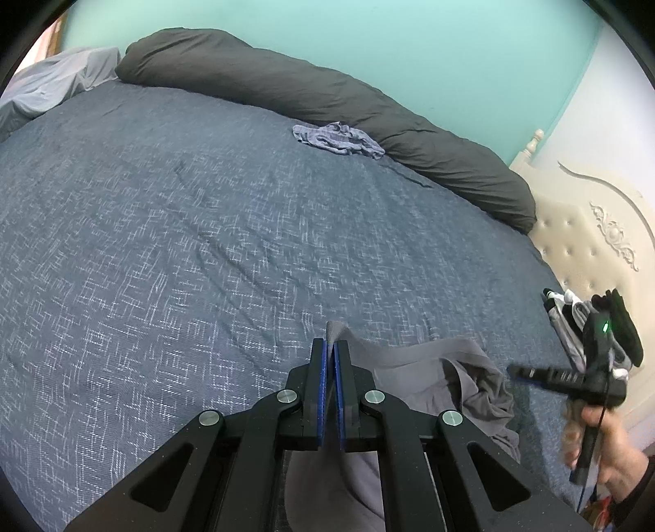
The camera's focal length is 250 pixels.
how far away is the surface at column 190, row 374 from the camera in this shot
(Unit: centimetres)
Its depth is about 15.0 centimetres.
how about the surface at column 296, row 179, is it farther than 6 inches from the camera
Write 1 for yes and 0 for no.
1
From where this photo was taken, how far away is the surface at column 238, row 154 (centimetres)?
The surface at column 238, row 154 sits about 37.1 centimetres away.
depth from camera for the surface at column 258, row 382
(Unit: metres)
It's about 0.171 metres away.
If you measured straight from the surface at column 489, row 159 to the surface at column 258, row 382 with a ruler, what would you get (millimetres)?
About 1152 millimetres.
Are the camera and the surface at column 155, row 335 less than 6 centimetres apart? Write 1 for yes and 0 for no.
0
